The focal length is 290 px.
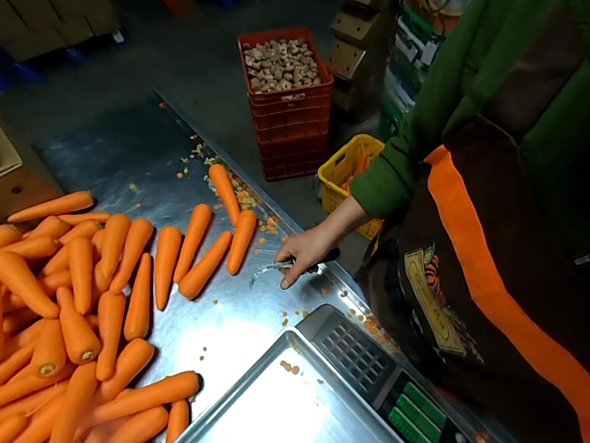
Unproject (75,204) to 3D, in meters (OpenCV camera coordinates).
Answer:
(-0.567, -0.043, 0.748)

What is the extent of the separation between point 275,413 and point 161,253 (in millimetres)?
419

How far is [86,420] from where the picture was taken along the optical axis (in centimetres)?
44.0

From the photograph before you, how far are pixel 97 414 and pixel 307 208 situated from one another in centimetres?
138.4

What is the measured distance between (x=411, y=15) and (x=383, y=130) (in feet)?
2.398

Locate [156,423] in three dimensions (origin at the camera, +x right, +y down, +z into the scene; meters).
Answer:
(-0.233, 0.340, 0.487)

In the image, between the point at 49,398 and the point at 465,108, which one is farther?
the point at 49,398

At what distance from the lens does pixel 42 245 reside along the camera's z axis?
0.638 metres

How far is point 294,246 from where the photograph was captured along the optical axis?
50.1cm

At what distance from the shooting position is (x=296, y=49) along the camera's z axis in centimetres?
157.6

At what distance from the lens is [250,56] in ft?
5.131

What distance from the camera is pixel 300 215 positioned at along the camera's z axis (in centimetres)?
172.4

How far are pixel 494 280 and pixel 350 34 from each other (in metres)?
1.757

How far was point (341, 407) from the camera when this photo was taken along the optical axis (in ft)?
1.373

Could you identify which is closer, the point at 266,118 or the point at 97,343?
the point at 97,343

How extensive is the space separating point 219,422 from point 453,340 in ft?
1.111

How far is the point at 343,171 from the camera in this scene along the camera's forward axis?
1.697 m

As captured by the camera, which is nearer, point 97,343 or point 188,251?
point 97,343

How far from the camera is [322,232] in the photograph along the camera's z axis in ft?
1.586

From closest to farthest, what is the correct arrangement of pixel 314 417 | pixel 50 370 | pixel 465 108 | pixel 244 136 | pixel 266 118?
pixel 465 108
pixel 314 417
pixel 50 370
pixel 266 118
pixel 244 136

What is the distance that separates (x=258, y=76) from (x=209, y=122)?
1.515 feet

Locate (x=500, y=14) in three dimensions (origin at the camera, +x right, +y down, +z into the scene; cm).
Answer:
(13.4, -13.5, 18.9)

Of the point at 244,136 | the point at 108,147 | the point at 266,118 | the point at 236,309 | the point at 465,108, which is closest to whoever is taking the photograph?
the point at 465,108
